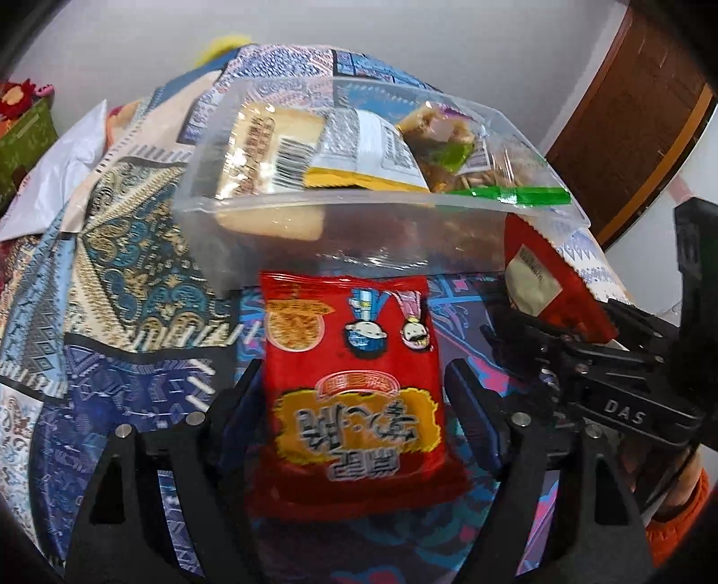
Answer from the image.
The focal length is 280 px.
The depth of the point at (473, 292) is 17.5 centimetres.
The camera sees the point at (288, 78) at a depth of 16.8 centimetres.
By my estimate, the point at (501, 204) is 12.4 centimetres from the camera.
Along the camera's viewing axis, the point at (386, 521) is 8.9 centimetres out.
Of the point at (506, 78) and the point at (528, 334), the camera is farther from the point at (506, 78).
A string stretched from the point at (506, 78) to the point at (501, 204) would measure 171.3 centimetres.
By my estimate, the point at (416, 236) is 13.4 centimetres from the camera.
